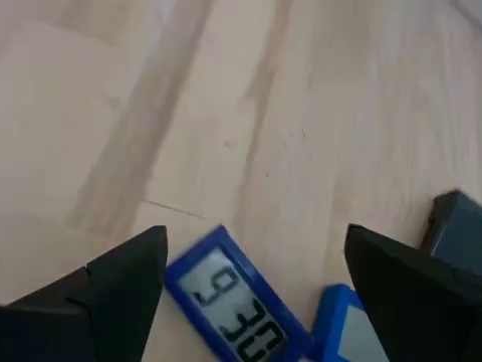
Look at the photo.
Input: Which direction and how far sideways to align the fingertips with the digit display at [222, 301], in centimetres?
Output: left: 1.1 centimetres
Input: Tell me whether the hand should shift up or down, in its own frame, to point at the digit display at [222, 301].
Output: down
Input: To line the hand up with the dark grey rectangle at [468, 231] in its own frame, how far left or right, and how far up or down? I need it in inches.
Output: right: 4.4 inches and down: 0.9 inches
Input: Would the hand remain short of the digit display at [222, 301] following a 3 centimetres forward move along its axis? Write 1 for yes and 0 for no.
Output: 0
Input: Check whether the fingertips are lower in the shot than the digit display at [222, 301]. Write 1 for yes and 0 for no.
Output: 0
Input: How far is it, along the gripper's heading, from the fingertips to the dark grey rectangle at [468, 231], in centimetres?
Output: 4.5 centimetres
